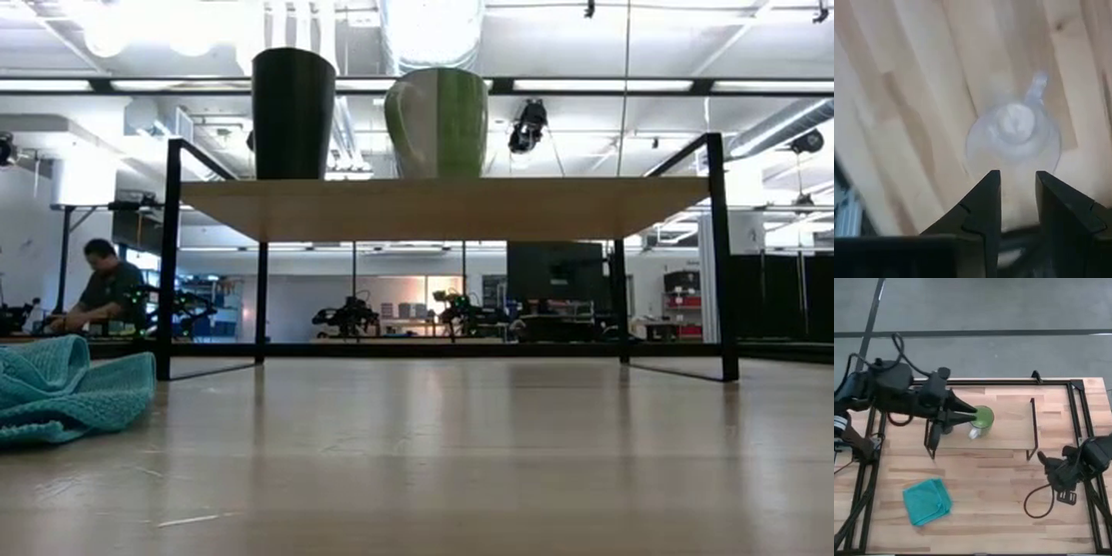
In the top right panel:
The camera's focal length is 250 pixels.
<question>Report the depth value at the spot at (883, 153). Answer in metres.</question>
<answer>That's 0.313 metres.</answer>
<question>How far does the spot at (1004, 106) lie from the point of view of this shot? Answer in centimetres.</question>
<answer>Around 26.4 centimetres.</answer>
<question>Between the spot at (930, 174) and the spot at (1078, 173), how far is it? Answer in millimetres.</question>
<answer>That's roughly 174 millimetres.</answer>
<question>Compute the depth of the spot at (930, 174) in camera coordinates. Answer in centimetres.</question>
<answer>Around 31.0 centimetres.</answer>
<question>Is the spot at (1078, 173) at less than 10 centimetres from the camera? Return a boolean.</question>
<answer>false</answer>
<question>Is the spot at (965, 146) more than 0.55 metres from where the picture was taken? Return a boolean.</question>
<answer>false</answer>
